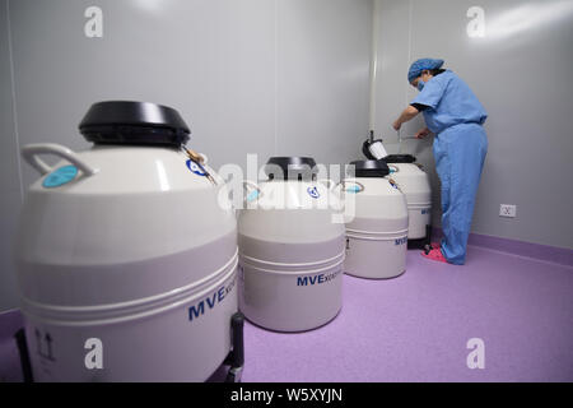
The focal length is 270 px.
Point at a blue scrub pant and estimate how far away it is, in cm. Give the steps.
Position in the image: (459, 184)
Edges: (453, 263), (462, 124)
Apparent size = √((462 - 453)² + (263 - 124)²) = 139 px
Real size ≈ 85.3 cm
Distance = focal length · real size / apparent size = 270 · 85.3 / 139 = 165.7 cm
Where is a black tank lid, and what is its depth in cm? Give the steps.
Position in the image: (134, 124)
Edges: (82, 120), (187, 128)
Apparent size = √((187 - 82)² + (128 - 120)²) = 105 px
Real size ≈ 27.5 cm
Distance = focal length · real size / apparent size = 270 · 27.5 / 105 = 70.7 cm
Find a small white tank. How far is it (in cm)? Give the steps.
Position in the image: (127, 255)
Edges: (122, 102), (130, 380)
Apparent size = √((130 - 122)² + (380 - 102)²) = 278 px
Real size ≈ 64.7 cm
Distance = focal length · real size / apparent size = 270 · 64.7 / 278 = 62.8 cm
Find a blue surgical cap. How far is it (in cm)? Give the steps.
Position in the image: (422, 66)
Edges: (408, 74), (442, 60)
Apparent size = √((442 - 408)² + (74 - 60)²) = 37 px
Real size ≈ 25.3 cm
Distance = focal length · real size / apparent size = 270 · 25.3 / 37 = 184.6 cm
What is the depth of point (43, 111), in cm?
99.8
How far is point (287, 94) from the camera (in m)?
1.714
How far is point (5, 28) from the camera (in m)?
0.928
